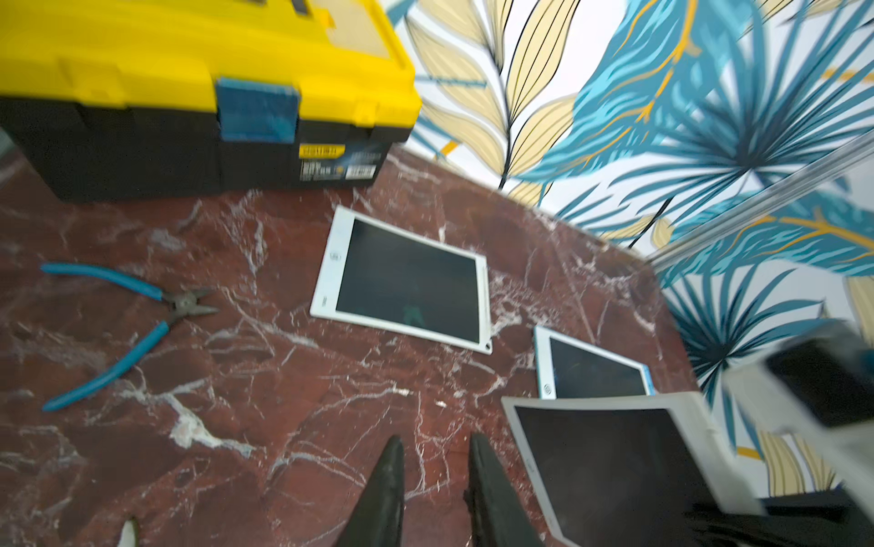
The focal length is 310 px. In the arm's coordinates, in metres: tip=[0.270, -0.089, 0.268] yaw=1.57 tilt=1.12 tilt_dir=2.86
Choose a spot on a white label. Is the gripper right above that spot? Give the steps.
White label: at (359, 172)
Going straight down, the gripper lands at: (299, 470)
Offset right in the image ~ -0.001 m
Offset up in the image ~ 0.333 m
Image right, in the arm's axes = (cos(yaw), sin(yaw)) = (cos(1.57), sin(1.57)) = (0.001, 1.000)
Image up, in the arm's axes = (-sin(yaw), cos(yaw)) = (-1.000, 0.001)
Move = offset right * image right + offset up * image up = -0.001 * (0.001, 1.000) + 0.333 * (-1.000, 0.001) = (-0.333, -0.001) m
Target = tip + move = (0.270, -0.089) + (-0.333, -0.001) = (-0.063, -0.090) m
Length of the move = sqrt((-0.333)**2 + (-0.001)**2) = 0.333 m
Lined up (within 0.02 m)? 0.333 >= 0.02, so no
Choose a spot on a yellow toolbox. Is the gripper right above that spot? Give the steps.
Yellow toolbox: at (159, 97)
Going straight down, the gripper lands at: (299, 470)
Offset right in the image ~ -0.173 m
Offset up in the image ~ 0.225 m
Image right, in the arm's axes = (cos(yaw), sin(yaw)) = (cos(1.57), sin(1.57)) = (0.001, 1.000)
Image up, in the arm's axes = (-sin(yaw), cos(yaw)) = (-1.000, 0.001)
Move = offset right * image right + offset up * image up = -0.173 * (0.001, 1.000) + 0.225 * (-1.000, 0.001) = (-0.225, -0.173) m
Target = tip + move = (0.270, -0.089) + (-0.225, -0.173) = (0.045, -0.262) m
Length of the move = sqrt((-0.225)**2 + (-0.173)**2) = 0.284 m
Lined up (within 0.02 m)? 0.284 >= 0.02, so no
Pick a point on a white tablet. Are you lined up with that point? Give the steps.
White tablet: at (396, 281)
Going straight down, the gripper lands at: (299, 470)
Offset right in the image ~ 0.079 m
Offset up in the image ~ 0.208 m
Image right, in the arm's axes = (cos(yaw), sin(yaw)) = (cos(1.57), sin(1.57)) = (0.001, 1.000)
Image up, in the arm's axes = (-sin(yaw), cos(yaw)) = (-1.000, 0.001)
Move = offset right * image right + offset up * image up = 0.079 * (0.001, 1.000) + 0.208 * (-1.000, 0.001) = (-0.208, 0.079) m
Target = tip + move = (0.270, -0.089) + (-0.208, 0.079) = (0.062, -0.010) m
Length of the move = sqrt((-0.208)**2 + 0.079**2) = 0.222 m
Lined up (within 0.02 m)? 0.222 >= 0.02, so no
